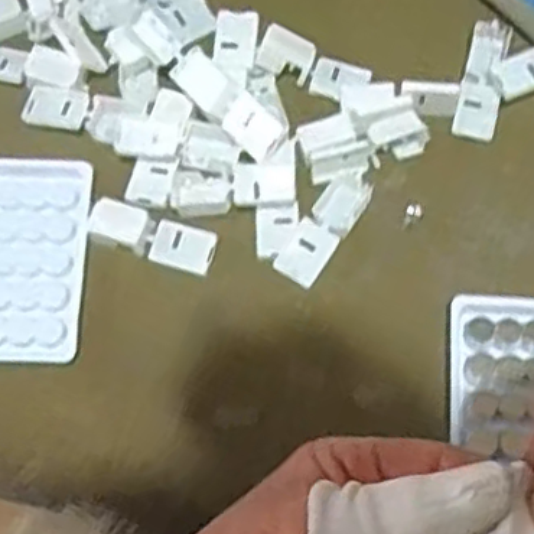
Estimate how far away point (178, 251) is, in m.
0.366
